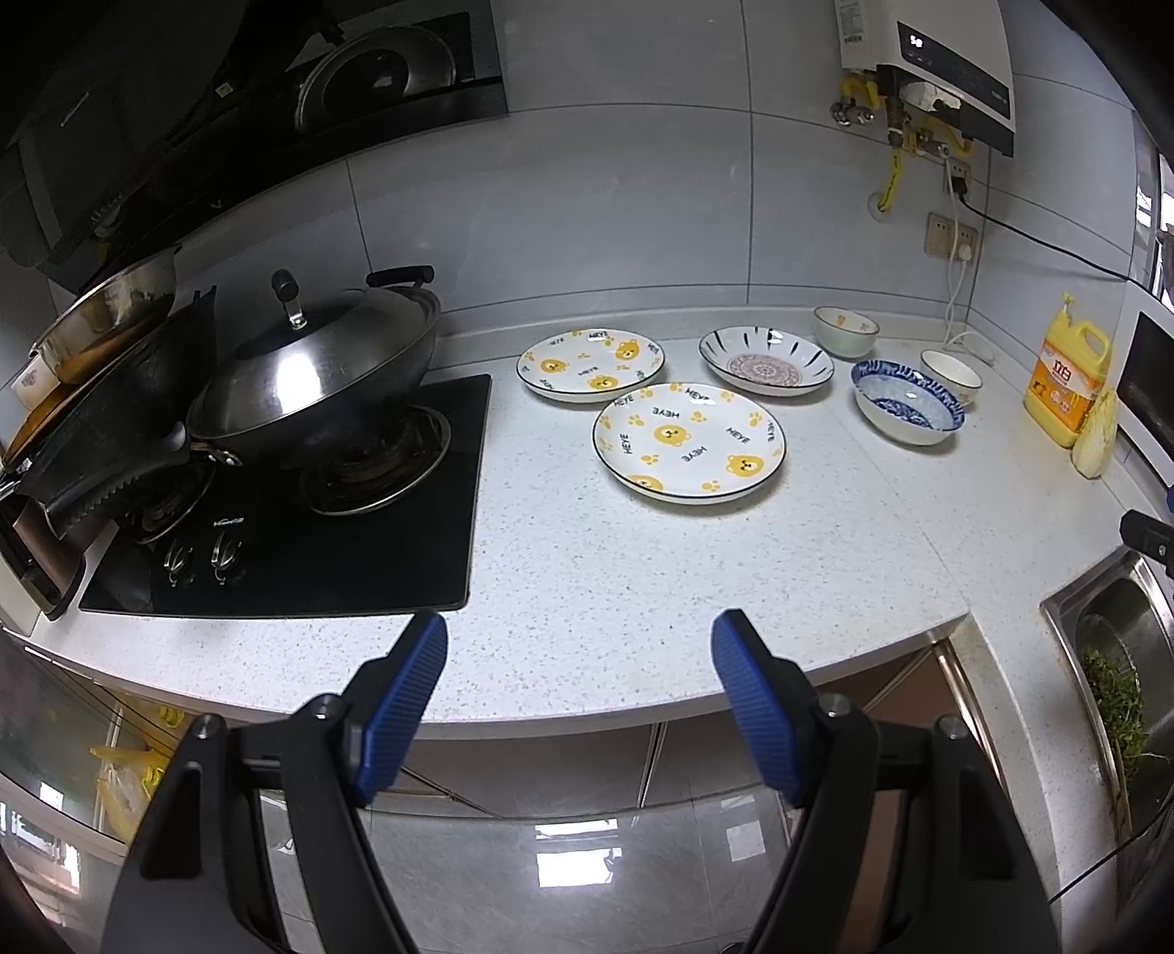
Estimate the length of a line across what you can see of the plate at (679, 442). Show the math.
True span ≈ 20.8 cm
Opposite edges: (593, 437), (785, 450)
Span in the image = √((785 - 593)² + (450 - 437)²) = 192 px
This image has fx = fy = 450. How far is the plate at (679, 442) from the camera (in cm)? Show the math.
Distance from the camera = focal length · true span / span in the image = 450 · 20.8 / 192 = 48.8 cm
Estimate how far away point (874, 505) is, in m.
0.393
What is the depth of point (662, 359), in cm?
59.7
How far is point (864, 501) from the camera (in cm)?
39.9
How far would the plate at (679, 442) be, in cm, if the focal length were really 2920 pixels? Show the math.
Distance from the camera = focal length · true span / span in the image = 2920 · 20.8 / 192 = 316.3 cm
